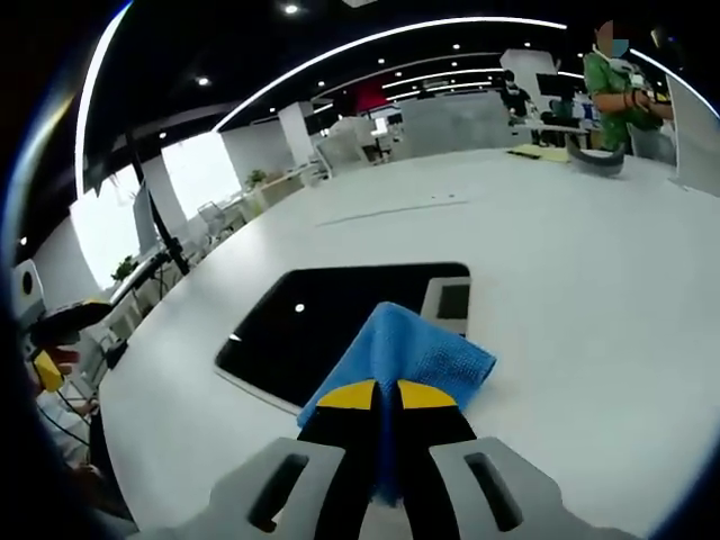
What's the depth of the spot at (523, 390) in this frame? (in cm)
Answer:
roughly 10.3 centimetres
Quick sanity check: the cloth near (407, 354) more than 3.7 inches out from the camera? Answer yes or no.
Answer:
yes
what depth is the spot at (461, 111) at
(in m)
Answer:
roughly 0.741 metres
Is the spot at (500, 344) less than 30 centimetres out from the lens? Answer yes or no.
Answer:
yes
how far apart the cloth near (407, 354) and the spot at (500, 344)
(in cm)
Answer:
roughly 6.6 centimetres
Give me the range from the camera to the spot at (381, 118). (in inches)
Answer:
roughly 97.6 inches
